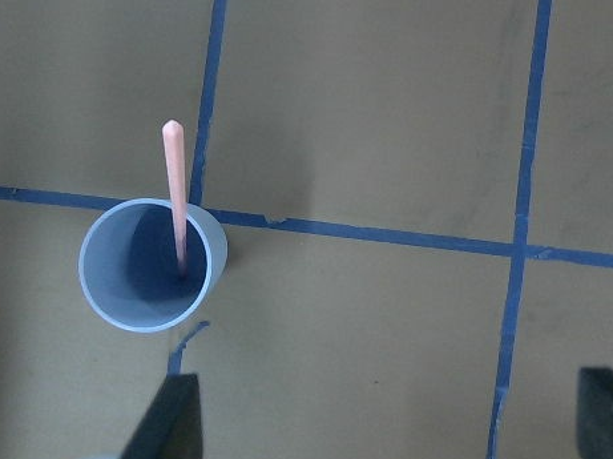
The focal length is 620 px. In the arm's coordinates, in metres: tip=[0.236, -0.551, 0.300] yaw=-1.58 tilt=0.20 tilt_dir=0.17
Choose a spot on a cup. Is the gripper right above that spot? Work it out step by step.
Cup: at (152, 269)
Where the gripper would land: (373, 273)
Error right in the picture: about -0.159 m
Error up in the picture: about 0.008 m
Picture right, in the arm's axes = (cos(yaw), sin(yaw)) = (cos(-1.58), sin(-1.58)) = (-0.009, -1.000)
Picture up, in the arm's axes = (-sin(yaw), cos(yaw)) = (1.000, -0.009)
Move = error right * picture right + error up * picture up = -0.159 * (-0.009, -1.000) + 0.008 * (1.000, -0.009) = (0.009, 0.159) m
New position = tip + move = (0.236, -0.551) + (0.009, 0.159) = (0.245, -0.392) m
Length of the move = sqrt(0.009^2 + 0.159^2) = 0.159 m
Lined up (within 0.02 m)? 0.159 >= 0.02, so no
